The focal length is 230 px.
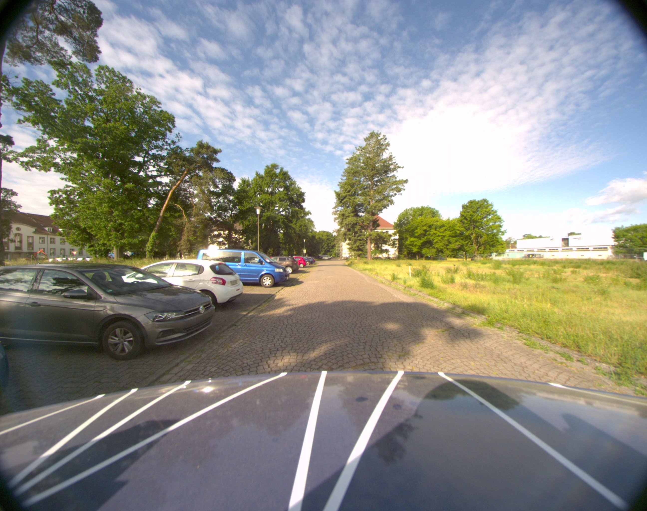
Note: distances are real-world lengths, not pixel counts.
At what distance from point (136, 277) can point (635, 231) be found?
445ft

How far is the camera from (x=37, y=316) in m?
3.42

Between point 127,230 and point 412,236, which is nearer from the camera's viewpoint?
point 127,230

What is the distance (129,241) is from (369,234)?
134 feet

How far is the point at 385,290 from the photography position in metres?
11.4

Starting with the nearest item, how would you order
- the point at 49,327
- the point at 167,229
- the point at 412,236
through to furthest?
the point at 49,327 < the point at 167,229 < the point at 412,236

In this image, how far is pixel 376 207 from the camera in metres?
49.1

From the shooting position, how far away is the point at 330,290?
35.4 ft

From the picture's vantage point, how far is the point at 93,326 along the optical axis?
342cm

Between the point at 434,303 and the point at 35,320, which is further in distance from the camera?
the point at 434,303

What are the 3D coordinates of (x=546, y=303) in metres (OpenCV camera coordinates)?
(7.05, 1.45, 7.23)

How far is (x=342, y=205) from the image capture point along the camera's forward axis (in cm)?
5375

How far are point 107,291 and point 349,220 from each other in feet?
157

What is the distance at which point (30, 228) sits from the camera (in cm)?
7337

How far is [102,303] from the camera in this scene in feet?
12.0

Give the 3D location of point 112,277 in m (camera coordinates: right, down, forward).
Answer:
(-4.10, 0.37, 4.38)

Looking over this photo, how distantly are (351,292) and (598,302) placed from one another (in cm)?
796

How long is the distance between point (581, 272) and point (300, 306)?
24.6 m

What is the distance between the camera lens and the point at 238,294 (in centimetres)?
725

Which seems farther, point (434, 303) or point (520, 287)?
point (520, 287)

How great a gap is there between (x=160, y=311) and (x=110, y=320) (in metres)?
0.61

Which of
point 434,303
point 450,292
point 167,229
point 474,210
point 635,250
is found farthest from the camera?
point 635,250

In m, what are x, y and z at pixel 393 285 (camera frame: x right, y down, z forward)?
(3.91, 1.57, 12.90)
